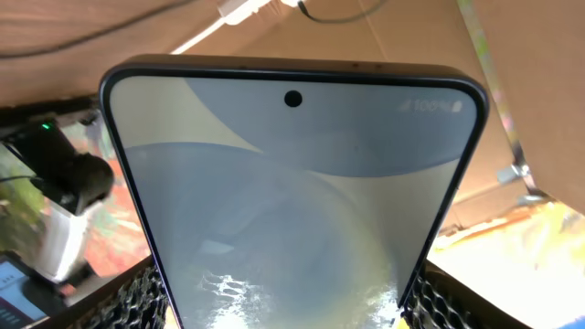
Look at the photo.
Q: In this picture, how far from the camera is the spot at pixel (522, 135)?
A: Around 0.832 meters
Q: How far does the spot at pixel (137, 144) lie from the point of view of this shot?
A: Around 0.064 meters
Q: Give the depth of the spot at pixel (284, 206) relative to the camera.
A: Around 0.071 meters
